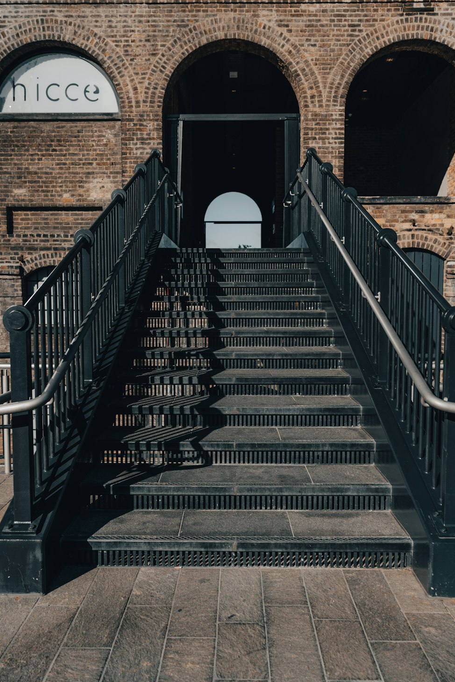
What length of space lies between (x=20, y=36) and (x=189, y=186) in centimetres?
668

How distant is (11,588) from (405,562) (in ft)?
6.97

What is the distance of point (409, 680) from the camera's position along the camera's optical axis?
6.90 ft

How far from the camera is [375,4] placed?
9.30 meters

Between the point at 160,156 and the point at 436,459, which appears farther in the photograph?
the point at 160,156

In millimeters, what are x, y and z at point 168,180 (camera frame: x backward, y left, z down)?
(-8841, 969, -2646)

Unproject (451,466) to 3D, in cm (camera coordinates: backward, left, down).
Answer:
(-287, -119, 67)

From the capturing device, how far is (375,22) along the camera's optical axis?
30.6ft

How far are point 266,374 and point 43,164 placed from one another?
7.02 meters

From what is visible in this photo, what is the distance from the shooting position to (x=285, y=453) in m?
3.82

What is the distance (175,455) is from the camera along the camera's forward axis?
3832 mm

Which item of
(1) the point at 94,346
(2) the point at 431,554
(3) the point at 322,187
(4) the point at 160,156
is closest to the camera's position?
(2) the point at 431,554

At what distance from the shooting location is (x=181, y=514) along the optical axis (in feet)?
11.0

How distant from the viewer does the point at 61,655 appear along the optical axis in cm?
225

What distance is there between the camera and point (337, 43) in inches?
368

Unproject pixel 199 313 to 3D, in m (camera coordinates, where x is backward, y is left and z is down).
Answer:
(-5.43, 0.29, -0.28)

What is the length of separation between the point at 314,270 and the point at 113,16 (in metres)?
6.45

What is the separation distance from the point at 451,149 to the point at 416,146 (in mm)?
3236

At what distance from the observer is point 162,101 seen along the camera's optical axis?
9451 millimetres

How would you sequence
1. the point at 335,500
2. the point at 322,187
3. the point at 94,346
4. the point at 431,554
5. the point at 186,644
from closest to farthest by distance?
the point at 186,644, the point at 431,554, the point at 335,500, the point at 94,346, the point at 322,187

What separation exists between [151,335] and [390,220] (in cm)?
622

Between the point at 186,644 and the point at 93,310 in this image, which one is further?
the point at 93,310

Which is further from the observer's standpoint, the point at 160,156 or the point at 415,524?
the point at 160,156
